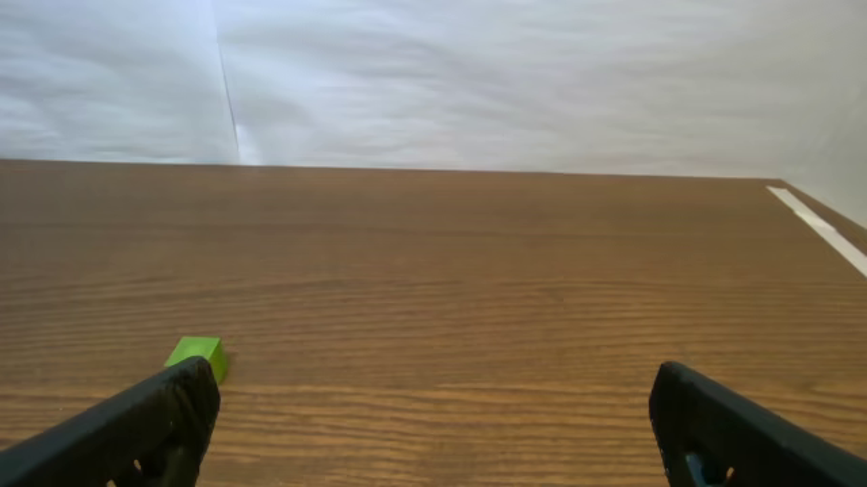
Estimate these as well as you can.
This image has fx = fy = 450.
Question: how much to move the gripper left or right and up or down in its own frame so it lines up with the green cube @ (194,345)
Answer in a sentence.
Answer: Move the gripper 0.167 m left and 0.130 m down.

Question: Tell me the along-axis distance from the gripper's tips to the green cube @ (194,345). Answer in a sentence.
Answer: The green cube @ (194,345) is 0.160 m ahead.

